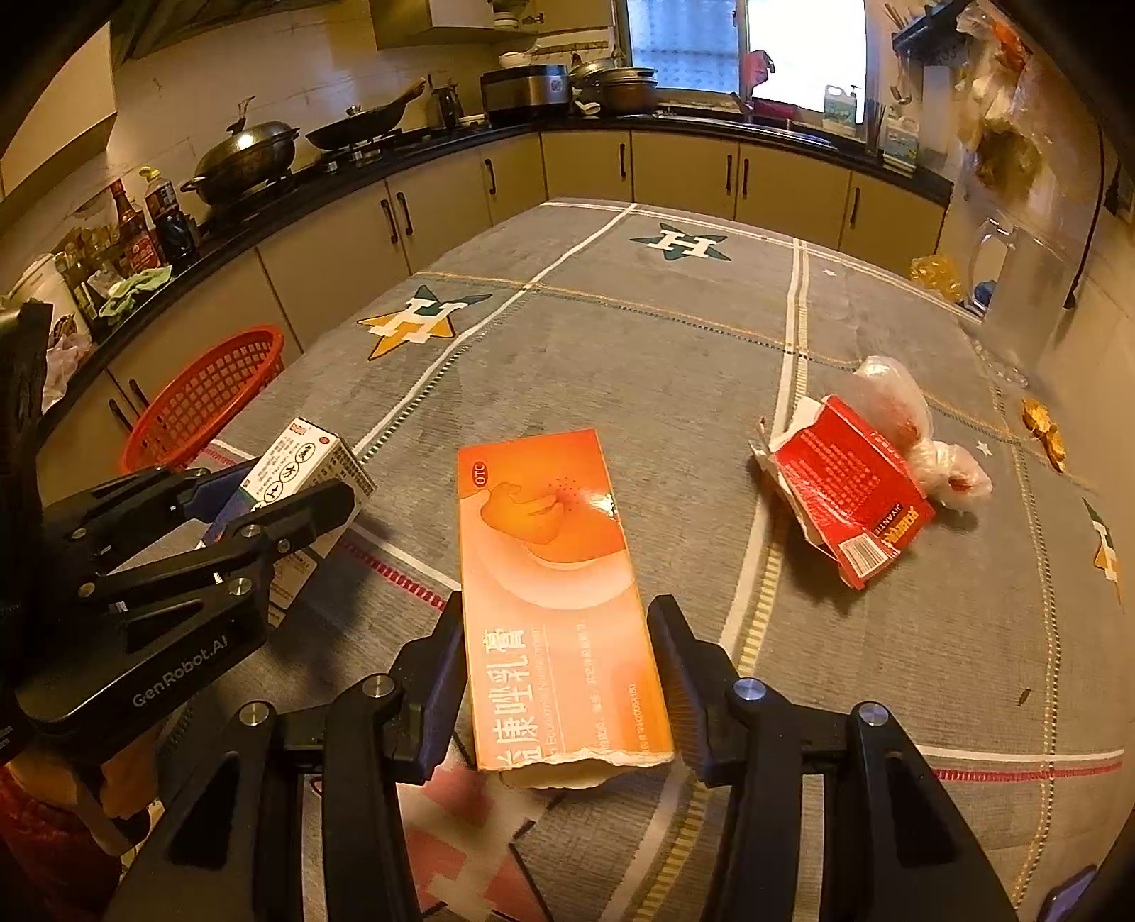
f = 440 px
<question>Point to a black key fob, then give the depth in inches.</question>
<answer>I don't see the black key fob anywhere in the frame.</answer>
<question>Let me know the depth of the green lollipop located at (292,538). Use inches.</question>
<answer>I'd need a view that shows the green lollipop, and this one doesn't.</answer>
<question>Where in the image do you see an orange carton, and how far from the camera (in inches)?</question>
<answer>(554,589), 4 inches</answer>
